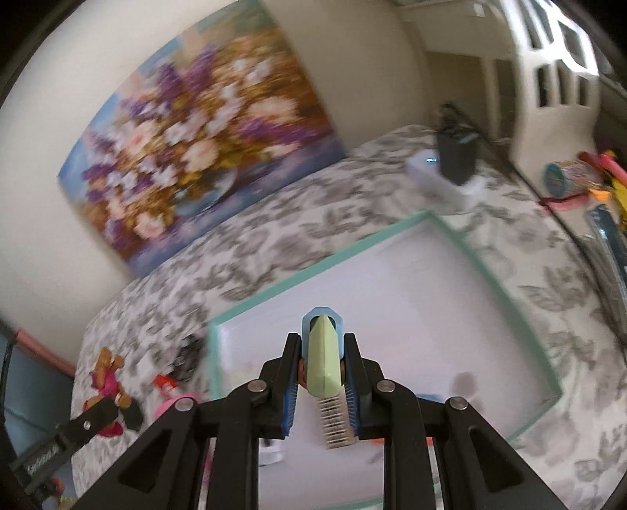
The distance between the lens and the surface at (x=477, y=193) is 240 millimeters.
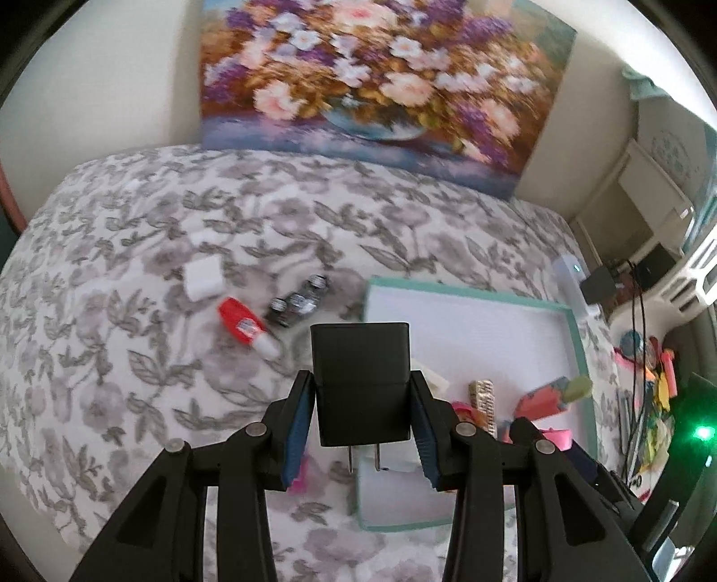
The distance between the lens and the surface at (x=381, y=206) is 368 millimeters.
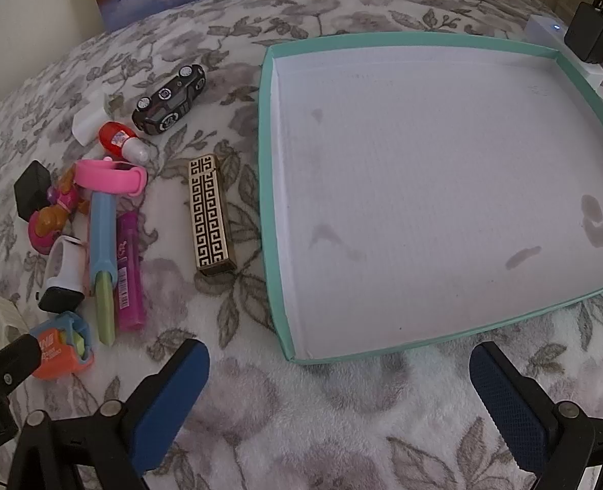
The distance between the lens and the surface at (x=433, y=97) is 209 millimeters.
